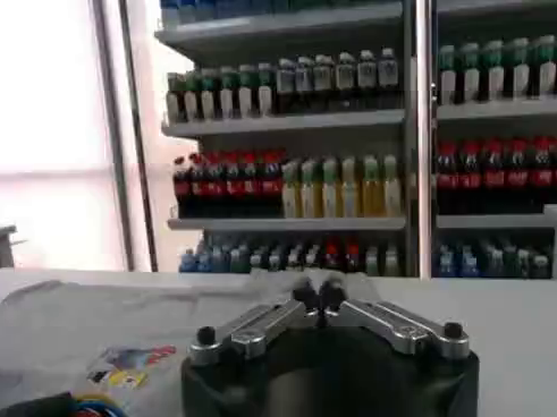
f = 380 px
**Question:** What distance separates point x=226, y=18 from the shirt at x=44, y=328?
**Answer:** I'd say 1.27m.

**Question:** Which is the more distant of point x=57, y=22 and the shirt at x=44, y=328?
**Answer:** Point x=57, y=22 sits farther back.

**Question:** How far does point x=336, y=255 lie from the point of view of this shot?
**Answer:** I'd estimate 1.33m.

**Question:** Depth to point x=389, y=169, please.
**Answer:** It's roughly 1.25m from the lens.

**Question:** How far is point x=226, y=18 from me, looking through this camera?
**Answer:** 1.42m.

